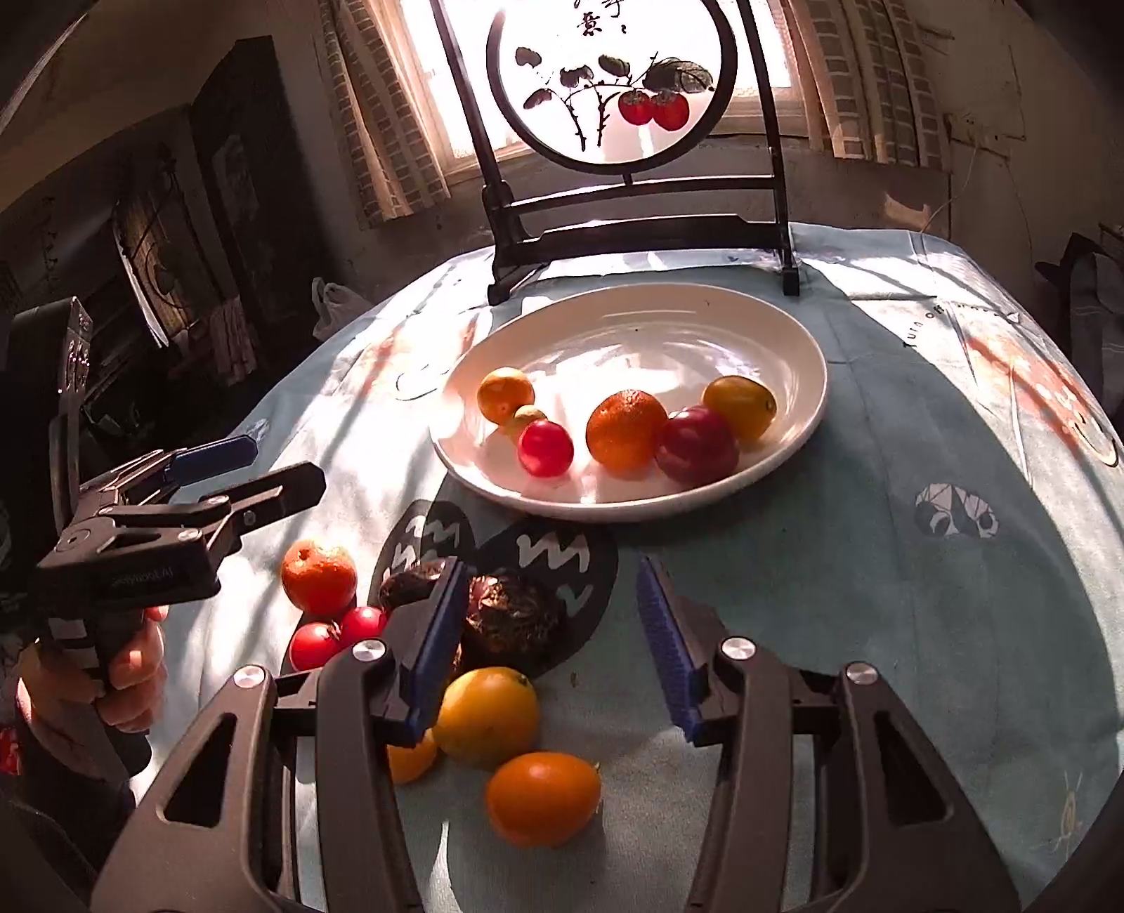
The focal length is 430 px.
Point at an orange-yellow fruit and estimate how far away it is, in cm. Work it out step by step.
Pixel: (505, 388)
Edge pixels: (480, 411), (526, 377)
Span in pixels = sqrt((526 - 480)**2 + (411 - 377)**2) = 57 px
Actual span ~ 3.6 cm
Depth = focal length * actual span / span in pixels = 430 * 3.6 / 57 = 27.2 cm
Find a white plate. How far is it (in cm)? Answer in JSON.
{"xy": [665, 340], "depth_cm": 32.3}
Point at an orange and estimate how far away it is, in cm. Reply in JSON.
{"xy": [540, 797], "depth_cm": 10.3}
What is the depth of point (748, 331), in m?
0.290
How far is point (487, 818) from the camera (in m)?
0.120
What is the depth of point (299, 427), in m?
0.387
